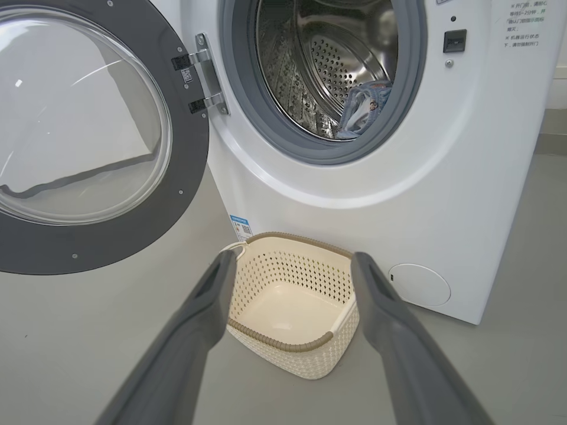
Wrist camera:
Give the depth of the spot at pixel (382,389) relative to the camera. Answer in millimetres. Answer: about 444 mm
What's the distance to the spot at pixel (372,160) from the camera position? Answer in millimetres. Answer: about 432 mm
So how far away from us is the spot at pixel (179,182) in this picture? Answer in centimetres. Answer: about 51.4 cm
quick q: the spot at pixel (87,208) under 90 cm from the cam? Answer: yes
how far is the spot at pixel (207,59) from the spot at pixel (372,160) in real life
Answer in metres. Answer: about 0.324 m
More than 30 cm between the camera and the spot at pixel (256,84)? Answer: yes
